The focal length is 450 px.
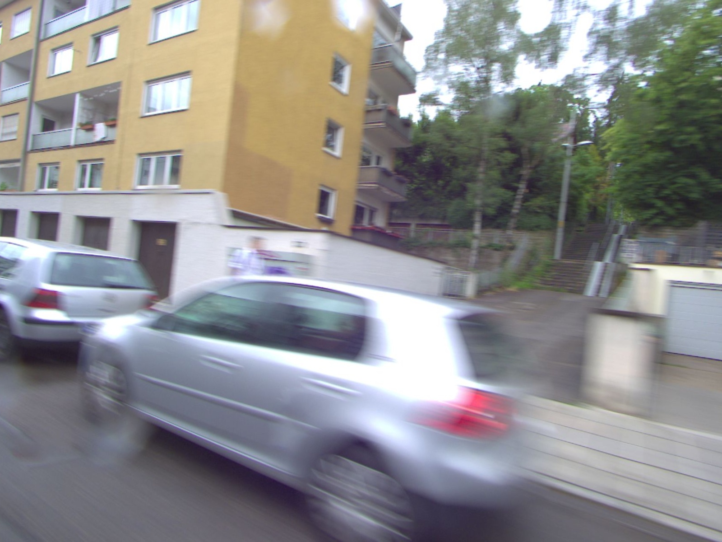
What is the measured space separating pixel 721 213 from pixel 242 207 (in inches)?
942

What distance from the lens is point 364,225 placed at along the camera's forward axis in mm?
23227

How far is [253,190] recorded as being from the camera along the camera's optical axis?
646 inches

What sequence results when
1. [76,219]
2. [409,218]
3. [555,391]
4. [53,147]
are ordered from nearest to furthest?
[555,391] → [76,219] → [53,147] → [409,218]

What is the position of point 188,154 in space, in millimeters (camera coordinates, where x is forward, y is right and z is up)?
(16288, -6154, 3991)

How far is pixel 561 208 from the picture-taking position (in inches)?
1009

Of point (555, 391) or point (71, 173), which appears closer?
point (555, 391)

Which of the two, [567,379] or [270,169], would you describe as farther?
[270,169]

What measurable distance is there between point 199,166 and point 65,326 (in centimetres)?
1155

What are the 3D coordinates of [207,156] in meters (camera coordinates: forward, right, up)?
(15.71, -5.28, 3.78)

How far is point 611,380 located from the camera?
19.6ft

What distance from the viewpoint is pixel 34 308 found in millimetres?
5228

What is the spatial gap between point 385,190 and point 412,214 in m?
12.0

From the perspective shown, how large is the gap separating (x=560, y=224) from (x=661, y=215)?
519cm

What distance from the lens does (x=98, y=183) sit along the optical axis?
20.8 metres

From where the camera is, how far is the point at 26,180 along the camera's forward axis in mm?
23927

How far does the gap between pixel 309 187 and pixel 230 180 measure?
13.6 feet

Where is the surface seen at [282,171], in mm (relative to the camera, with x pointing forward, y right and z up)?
(17550, -3023, 3713)

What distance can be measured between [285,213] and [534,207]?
16.3m

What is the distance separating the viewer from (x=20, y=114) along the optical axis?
2488cm

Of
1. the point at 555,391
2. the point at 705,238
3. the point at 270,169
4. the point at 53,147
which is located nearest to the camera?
the point at 555,391

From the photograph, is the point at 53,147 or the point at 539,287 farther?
the point at 53,147

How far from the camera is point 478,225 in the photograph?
2311cm
